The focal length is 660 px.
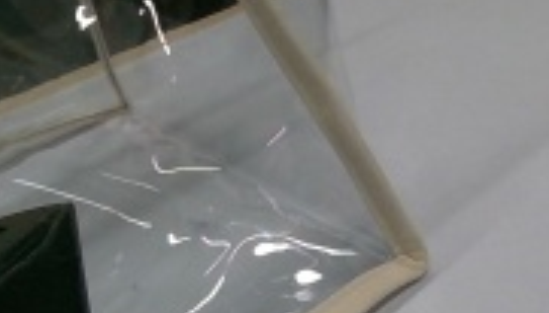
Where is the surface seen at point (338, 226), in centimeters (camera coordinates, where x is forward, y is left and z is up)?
(24.1, -2.4, -2.6)

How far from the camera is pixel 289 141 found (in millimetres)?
312

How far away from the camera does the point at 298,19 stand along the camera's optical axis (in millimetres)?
471

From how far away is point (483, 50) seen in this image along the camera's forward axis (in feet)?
1.171

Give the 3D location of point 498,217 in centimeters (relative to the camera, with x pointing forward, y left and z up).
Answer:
(22.3, -7.9, -2.1)

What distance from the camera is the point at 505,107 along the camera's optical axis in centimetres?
29.3

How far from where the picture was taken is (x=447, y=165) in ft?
0.855

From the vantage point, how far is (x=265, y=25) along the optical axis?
20.0cm

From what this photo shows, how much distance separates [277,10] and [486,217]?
100mm

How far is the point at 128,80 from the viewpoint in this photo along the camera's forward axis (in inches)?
16.98

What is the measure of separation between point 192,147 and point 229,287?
0.381ft

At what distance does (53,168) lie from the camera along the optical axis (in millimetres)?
342

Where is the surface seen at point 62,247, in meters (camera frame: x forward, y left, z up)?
(0.089, 0.027, -0.012)

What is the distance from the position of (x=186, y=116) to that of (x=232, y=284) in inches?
6.06

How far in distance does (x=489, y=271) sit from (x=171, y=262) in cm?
11.4

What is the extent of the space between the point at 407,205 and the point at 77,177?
0.165 meters

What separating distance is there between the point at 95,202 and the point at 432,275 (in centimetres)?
16.1

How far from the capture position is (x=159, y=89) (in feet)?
1.337
